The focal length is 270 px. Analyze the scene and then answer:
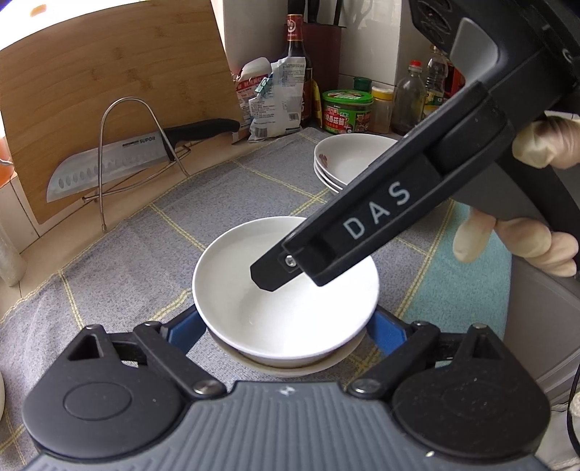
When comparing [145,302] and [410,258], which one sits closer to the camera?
[145,302]

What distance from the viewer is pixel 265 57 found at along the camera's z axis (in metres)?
0.497

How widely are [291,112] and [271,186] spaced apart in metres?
0.201

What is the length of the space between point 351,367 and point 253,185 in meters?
0.268

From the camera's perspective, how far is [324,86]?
0.529 m

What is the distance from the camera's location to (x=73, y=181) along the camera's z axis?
24.9 cm

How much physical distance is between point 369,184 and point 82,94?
36.4cm

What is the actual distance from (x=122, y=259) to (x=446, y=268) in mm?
356

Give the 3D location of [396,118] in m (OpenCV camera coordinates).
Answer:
(0.240, -0.277, 0.524)

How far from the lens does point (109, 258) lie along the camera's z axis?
26.2 cm

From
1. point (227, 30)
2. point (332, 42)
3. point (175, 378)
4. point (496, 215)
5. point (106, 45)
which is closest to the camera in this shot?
point (175, 378)

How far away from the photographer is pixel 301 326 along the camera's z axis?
0.155 meters

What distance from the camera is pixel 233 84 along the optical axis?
0.393 m

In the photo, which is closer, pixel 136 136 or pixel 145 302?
pixel 145 302

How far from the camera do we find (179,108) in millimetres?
337

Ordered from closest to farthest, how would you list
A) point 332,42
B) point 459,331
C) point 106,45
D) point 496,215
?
point 496,215 → point 459,331 → point 106,45 → point 332,42

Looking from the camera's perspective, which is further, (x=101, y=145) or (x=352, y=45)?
(x=352, y=45)

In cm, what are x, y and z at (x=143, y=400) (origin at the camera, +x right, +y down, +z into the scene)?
(-3.5, 3.8, 5.1)

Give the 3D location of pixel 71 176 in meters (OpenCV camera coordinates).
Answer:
(-0.264, -0.081, 0.244)

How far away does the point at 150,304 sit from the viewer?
0.223 meters

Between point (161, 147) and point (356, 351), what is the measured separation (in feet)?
1.111

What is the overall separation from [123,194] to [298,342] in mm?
359

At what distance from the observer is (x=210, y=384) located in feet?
0.206
